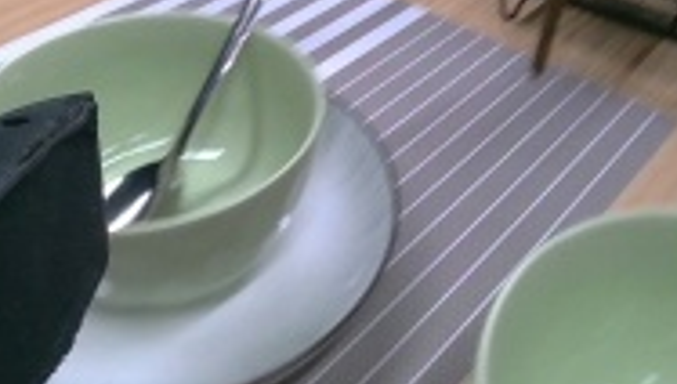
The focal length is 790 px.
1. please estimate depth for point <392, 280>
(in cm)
32.6 cm.
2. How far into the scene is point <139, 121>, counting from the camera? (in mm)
It's roughly 344 mm from the lens.
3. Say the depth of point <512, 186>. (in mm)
Close to 365 mm.
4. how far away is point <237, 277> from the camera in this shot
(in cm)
Looks like 31.1 cm.
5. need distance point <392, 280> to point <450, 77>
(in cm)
Around 13.7 cm.
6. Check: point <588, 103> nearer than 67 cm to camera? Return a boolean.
True
